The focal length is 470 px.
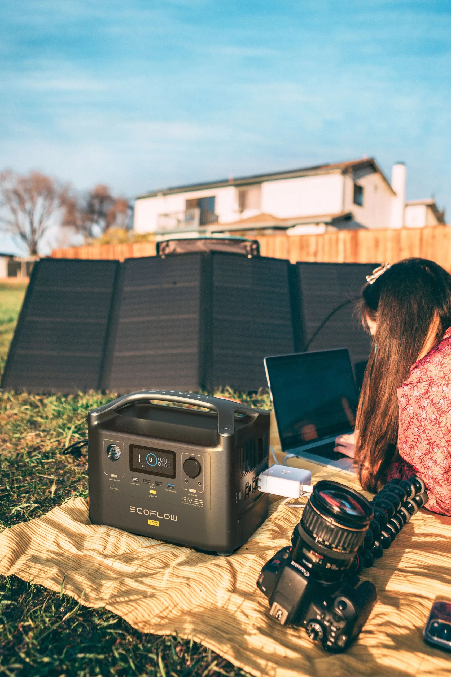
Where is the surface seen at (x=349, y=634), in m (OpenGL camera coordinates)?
(0.33, -0.78, -1.28)

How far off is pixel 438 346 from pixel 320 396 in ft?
3.45

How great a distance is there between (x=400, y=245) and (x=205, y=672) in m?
12.1

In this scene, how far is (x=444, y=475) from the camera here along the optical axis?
6.12ft

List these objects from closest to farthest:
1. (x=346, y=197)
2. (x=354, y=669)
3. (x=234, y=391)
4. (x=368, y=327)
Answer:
(x=354, y=669) → (x=368, y=327) → (x=234, y=391) → (x=346, y=197)

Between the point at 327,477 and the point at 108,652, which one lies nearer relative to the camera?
the point at 108,652

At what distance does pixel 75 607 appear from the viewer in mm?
1517

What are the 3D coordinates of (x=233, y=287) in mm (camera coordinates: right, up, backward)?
(80, 482, -4411)

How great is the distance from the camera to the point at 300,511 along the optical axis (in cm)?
213

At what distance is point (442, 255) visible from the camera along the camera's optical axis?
11.5 metres

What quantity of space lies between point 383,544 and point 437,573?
0.83ft

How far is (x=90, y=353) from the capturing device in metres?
4.29

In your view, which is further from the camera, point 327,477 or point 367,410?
point 327,477

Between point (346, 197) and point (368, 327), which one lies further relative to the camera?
point (346, 197)

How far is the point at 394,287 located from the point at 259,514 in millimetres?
1082

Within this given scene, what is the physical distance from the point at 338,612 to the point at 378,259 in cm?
1210

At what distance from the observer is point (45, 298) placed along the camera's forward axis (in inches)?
179

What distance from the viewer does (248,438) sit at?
64.9 inches

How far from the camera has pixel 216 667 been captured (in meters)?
1.26

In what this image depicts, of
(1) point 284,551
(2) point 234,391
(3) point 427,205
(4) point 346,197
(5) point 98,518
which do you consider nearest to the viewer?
(1) point 284,551

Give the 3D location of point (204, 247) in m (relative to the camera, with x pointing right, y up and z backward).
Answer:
(-0.22, 0.97, -4.99)

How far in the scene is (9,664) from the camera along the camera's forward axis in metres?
1.26

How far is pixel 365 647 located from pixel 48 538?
3.98ft
